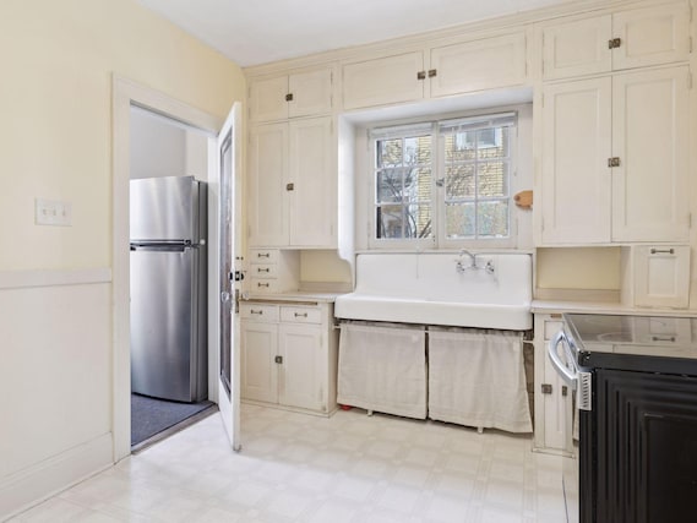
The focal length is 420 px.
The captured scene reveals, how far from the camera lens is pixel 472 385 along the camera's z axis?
258cm

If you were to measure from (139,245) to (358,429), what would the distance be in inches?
83.5

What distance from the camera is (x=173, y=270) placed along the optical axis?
3.12 metres

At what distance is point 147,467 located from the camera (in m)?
2.18

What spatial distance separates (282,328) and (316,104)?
1.64m

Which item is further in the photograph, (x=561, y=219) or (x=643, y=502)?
(x=561, y=219)

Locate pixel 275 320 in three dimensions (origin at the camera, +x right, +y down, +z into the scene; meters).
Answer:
(-0.52, 0.42, 3.01)

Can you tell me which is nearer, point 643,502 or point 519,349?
point 643,502

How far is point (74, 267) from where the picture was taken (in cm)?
206

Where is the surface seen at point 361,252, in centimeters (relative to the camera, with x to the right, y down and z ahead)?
(10, -7, 329)

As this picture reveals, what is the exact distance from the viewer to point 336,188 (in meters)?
3.03

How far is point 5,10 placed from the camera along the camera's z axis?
179 cm

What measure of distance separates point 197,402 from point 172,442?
675 mm

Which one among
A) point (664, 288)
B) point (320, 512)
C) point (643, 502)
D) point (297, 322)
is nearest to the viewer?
point (643, 502)

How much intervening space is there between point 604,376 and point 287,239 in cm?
242

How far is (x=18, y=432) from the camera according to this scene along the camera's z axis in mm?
1818

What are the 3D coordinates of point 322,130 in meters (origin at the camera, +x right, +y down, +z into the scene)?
(-0.19, -0.95, 3.07)

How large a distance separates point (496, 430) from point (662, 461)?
5.35 ft

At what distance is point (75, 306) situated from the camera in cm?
206

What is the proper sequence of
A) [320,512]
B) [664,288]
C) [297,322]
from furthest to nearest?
[297,322], [664,288], [320,512]

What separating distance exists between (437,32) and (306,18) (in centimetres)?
84

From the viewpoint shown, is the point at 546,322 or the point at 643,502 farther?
the point at 546,322

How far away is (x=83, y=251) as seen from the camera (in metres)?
2.11
